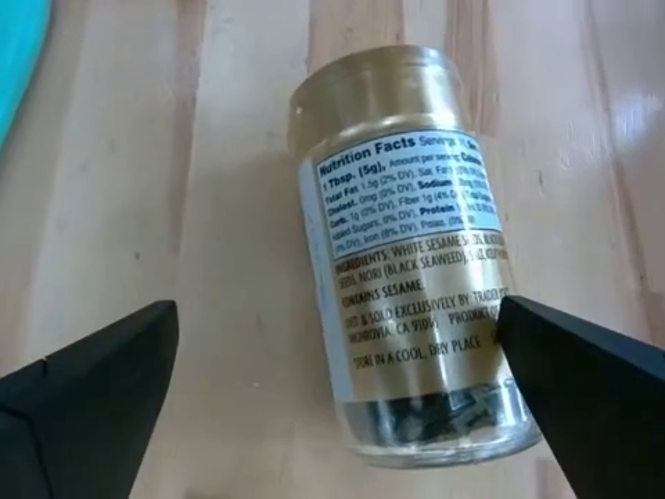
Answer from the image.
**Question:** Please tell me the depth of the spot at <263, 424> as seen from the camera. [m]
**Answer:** 0.146 m

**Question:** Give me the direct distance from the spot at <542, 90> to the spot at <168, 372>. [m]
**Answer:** 0.193 m

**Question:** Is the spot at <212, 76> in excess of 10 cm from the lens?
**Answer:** yes

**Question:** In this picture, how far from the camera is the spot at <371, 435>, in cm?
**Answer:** 11.0 cm

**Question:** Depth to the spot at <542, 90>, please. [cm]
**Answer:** 20.4 cm

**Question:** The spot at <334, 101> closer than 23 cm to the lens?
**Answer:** yes

